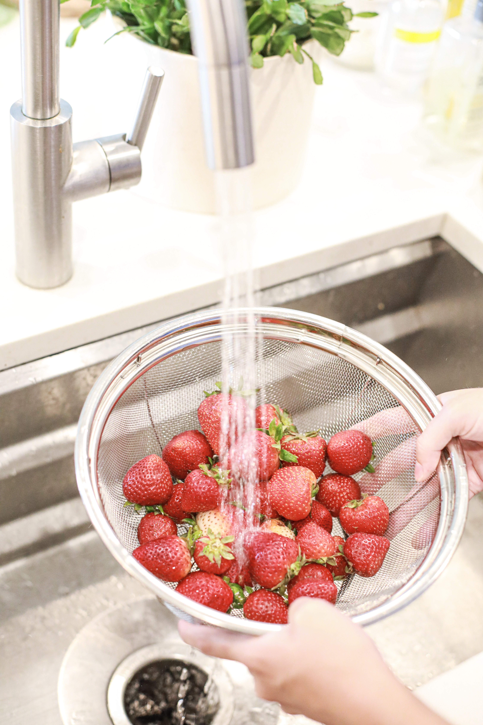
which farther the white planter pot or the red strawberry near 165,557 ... The white planter pot
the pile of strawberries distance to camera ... 70.2 cm
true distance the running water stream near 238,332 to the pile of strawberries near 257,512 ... 12.4 cm
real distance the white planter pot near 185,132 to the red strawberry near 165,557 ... 31.3 cm
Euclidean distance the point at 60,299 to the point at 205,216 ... 15.0 cm
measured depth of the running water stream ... 72.7 cm
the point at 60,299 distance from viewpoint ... 75.8 cm
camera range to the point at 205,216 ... 84.2 cm
